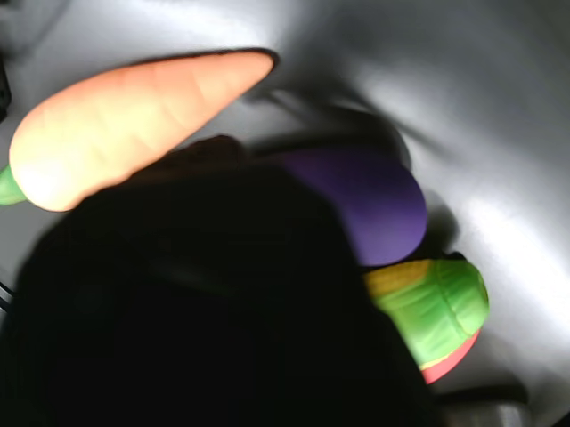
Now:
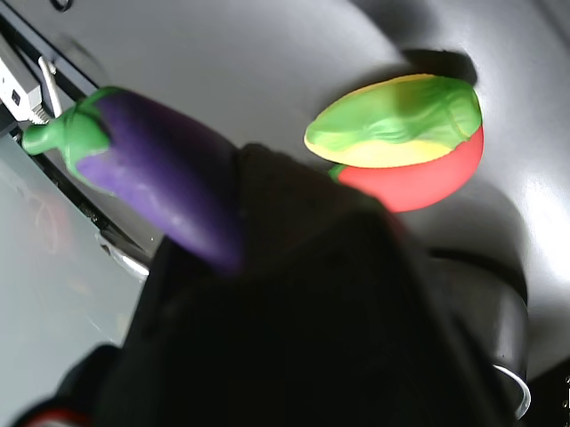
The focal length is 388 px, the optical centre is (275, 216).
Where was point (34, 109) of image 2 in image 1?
out of view
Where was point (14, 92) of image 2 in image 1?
out of view
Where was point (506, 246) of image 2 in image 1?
[503, 372]
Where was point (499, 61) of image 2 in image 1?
[496, 216]
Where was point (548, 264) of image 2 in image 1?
[547, 366]
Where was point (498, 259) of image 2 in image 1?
[495, 383]
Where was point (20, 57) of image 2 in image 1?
out of view
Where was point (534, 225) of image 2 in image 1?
[533, 346]
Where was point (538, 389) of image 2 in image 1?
out of view
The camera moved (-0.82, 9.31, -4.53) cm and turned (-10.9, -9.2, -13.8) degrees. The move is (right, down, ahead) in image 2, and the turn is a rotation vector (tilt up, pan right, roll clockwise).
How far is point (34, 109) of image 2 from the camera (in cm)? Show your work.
Match in image 1: out of view, so can't triangulate
Estimated depth ≈ 36.9 cm
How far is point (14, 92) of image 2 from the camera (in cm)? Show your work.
Match in image 1: out of view, so can't triangulate
Estimated depth ≈ 34.6 cm
